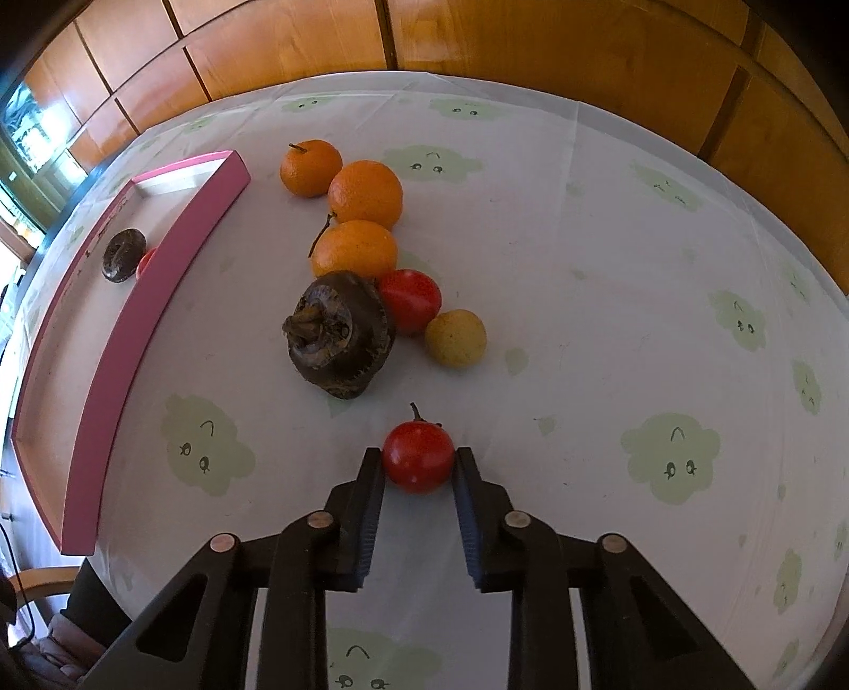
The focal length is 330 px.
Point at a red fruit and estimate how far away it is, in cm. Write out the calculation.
Pixel: (417, 451)
Edge pixels: (390, 432), (447, 477)
Size in pixels = √((447 − 390)² + (477 − 432)²) = 73 px
Real size ≈ 2.6 cm
Depth = focal length × real size ÷ size in pixels = 330 × 2.6 ÷ 73 = 11.8 cm
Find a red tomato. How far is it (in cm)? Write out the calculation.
Pixel: (411, 295)
Edge pixels: (399, 269), (426, 326)
Size in pixels = √((426 − 399)² + (326 − 269)²) = 63 px
Real size ≈ 2.7 cm
Depth = focal length × real size ÷ size in pixels = 330 × 2.7 ÷ 63 = 14.1 cm
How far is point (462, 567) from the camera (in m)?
0.111
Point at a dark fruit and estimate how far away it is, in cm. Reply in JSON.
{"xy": [340, 329], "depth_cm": 11.5}
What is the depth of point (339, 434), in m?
0.133
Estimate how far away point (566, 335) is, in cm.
14.2
